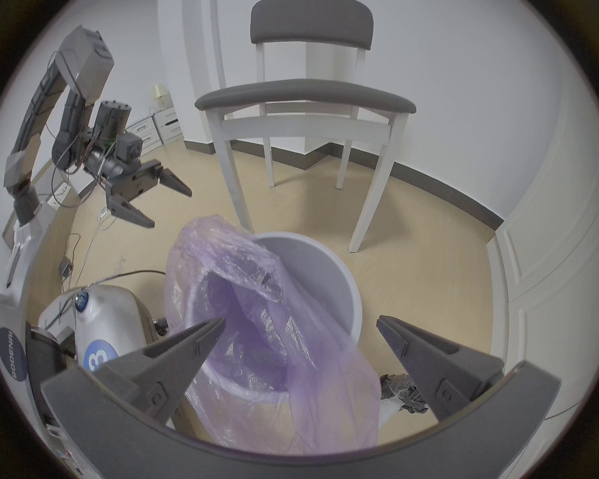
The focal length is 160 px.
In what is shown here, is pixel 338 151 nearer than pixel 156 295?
No

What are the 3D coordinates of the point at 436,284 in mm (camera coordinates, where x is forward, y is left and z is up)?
(431, -462, -149)

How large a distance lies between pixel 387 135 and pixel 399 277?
409mm

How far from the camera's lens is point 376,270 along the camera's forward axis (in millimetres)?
477

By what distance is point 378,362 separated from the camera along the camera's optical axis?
12.35 inches

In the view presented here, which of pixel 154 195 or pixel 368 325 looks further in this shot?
pixel 154 195

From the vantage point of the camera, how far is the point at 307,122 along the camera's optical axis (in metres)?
0.237

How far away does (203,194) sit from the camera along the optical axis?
0.750 metres

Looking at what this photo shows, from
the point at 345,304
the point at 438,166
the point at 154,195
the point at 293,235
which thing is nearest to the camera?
the point at 345,304

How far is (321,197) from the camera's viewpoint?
0.704 metres

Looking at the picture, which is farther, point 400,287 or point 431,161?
point 431,161

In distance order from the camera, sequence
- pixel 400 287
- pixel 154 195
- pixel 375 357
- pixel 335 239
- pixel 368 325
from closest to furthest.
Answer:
pixel 375 357
pixel 368 325
pixel 400 287
pixel 335 239
pixel 154 195

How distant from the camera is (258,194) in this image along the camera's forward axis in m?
0.729

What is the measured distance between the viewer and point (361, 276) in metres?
0.467

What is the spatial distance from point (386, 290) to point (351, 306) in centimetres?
31.8

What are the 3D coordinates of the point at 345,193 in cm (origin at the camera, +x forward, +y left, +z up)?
(72.7, -21.6, 21.8)

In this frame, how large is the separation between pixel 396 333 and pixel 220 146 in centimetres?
37.3

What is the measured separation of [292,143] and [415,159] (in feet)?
2.231

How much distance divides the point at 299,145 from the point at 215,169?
56.5 centimetres

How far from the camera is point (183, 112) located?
36.73 inches

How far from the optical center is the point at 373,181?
333mm

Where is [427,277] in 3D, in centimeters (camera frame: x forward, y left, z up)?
(45.1, -43.4, -12.6)

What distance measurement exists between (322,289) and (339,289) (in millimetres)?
63
